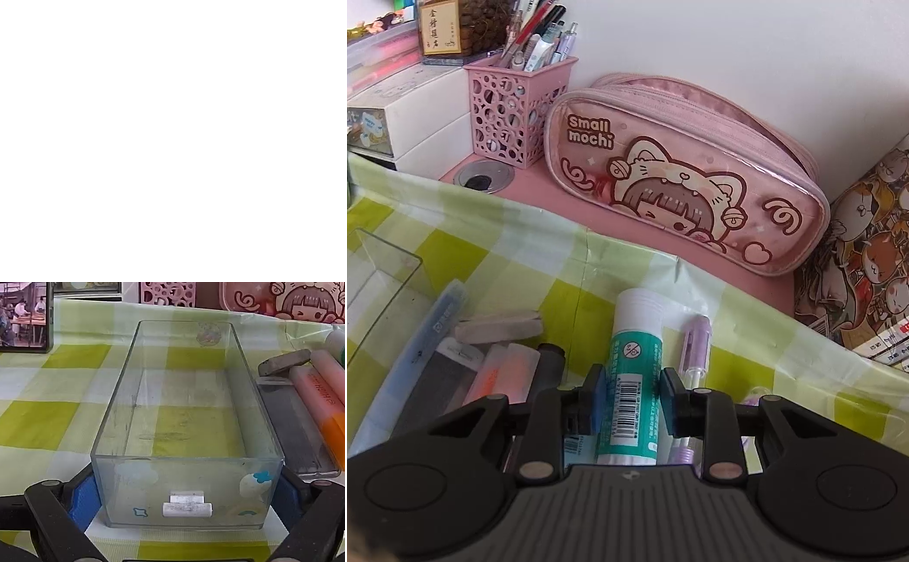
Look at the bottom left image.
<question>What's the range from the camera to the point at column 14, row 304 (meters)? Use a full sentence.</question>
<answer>Relative to the camera, the point at column 14, row 304 sits at a depth of 0.288m.</answer>
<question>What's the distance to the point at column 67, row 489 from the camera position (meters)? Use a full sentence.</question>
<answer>The z-distance from the camera to the point at column 67, row 489 is 0.106m.</answer>
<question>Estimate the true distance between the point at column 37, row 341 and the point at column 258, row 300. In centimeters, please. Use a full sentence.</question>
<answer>Measured point to point, the point at column 37, row 341 and the point at column 258, row 300 are 24.6cm apart.</answer>
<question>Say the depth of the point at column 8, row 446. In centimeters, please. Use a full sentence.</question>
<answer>Seen from the camera, the point at column 8, row 446 lies at a depth of 18.8cm.</answer>
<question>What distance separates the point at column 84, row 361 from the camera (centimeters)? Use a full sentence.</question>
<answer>Measured from the camera, the point at column 84, row 361 is 28.9cm away.</answer>
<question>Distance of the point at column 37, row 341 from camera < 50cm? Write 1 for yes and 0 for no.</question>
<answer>1</answer>
